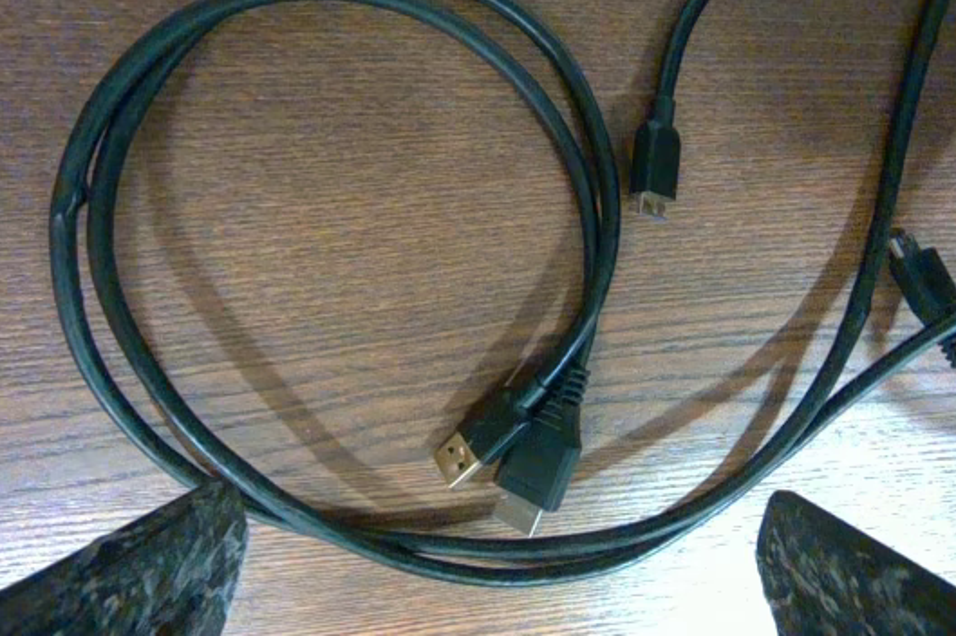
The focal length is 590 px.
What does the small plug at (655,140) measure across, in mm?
14 millimetres

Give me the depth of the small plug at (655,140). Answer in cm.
17.2 centimetres

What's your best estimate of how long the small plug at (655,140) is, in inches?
1.4 inches

